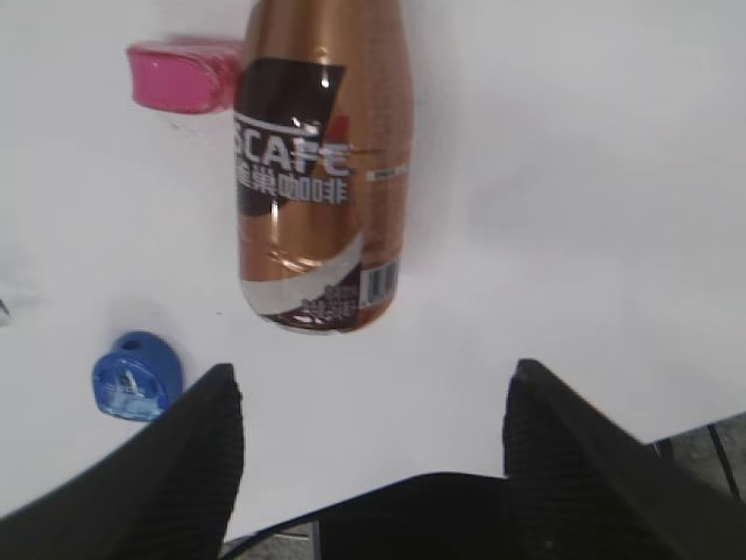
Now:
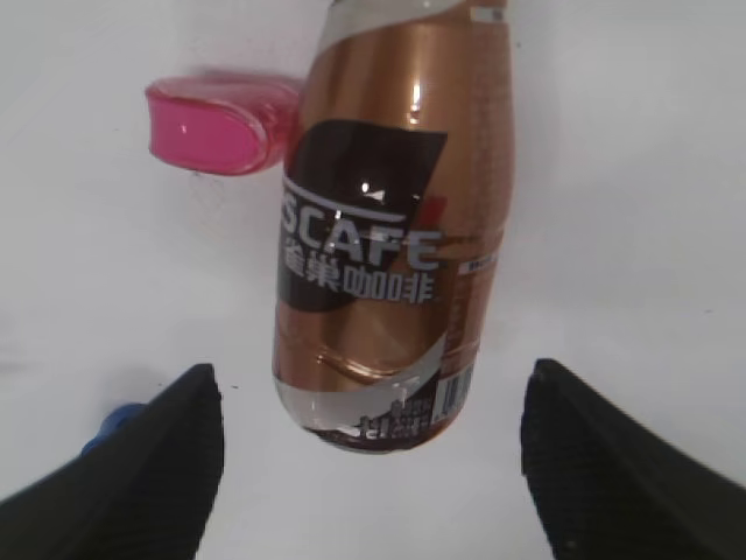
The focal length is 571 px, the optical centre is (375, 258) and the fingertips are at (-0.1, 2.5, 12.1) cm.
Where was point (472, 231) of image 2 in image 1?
[374, 145]
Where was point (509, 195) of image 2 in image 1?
[410, 120]
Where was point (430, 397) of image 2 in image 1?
[356, 284]
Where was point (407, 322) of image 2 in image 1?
[330, 220]
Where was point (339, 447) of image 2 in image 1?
[291, 330]
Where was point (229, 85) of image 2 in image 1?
[191, 46]
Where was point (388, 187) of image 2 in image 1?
[304, 108]
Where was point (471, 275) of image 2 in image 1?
[377, 183]
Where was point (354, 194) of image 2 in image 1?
[281, 116]
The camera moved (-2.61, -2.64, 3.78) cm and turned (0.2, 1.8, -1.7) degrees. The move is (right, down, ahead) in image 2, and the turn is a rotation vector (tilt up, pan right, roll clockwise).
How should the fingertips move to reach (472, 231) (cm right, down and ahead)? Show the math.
In image 1: (374, 145)
Lens distortion: small
Without the rotation = (374, 145) rotated by (-0.2, -1.8, 1.7) degrees = (359, 147)
Shift in x = 359 − 472 = -113 px
Pixels from centre = 359 − 375 = -16 px
Depth = (focal length × move right − pixels from centre × move ahead) ÷ shift = (571 × (-2.61) − (-16) × 3.78) ÷ (-113) = (-1490.31 − (-60.48)) ÷ (-113) = -1429.83 ÷ (-113) = 12.7 cm
Right of the camera = (x − centre x) × depth ÷ focal length = (472 − 375) × 12.7 ÷ 571 = 2.2 cm
Down from the camera = (y − centre y) × depth ÷ focal length = (231 − 258) × 12.7 ÷ 571 = -0.6 cm
From the fingertips = (right, down, depth) − fingertips = (2.2, -0.6, 12.7) − (-0.1, 2.5, 12.1) = (2.3, -3.1, 0.6) cm
Would the fingertips close on that exact spot? no
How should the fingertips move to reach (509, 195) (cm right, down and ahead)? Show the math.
In image 1: (410, 120)
Lens distortion: small
Without the rotation = (410, 120) rotated by (-0.2, -1.8, 1.7) degrees = (396, 123)
Shift in x = 396 − 509 = -113 px
Pixels from centre = 396 − 375 = 21 px
Depth = (focal length × move right − pixels from centre × move ahead) ÷ shift = (571 × (-2.61) − 21 × 3.78) ÷ (-113) = (-1490.31 − 79.38) ÷ (-113) = -1569.69 ÷ (-113) = 13.9 cm
Right of the camera = (x − centre x) × depth ÷ focal length = (509 − 375) × 13.9 ÷ 571 = 3.3 cm
Down from the camera = (y − centre y) × depth ÷ focal length = (195 − 258) × 13.9 ÷ 571 = -1.5 cm
From the fingertips = (right, down, depth) − fingertips = (3.3, -1.5, 13.9) − (-0.1, 2.5, 12.1) = (3.4, -4.0, 1.8) cm
Would the fingertips close on that exact spot? no
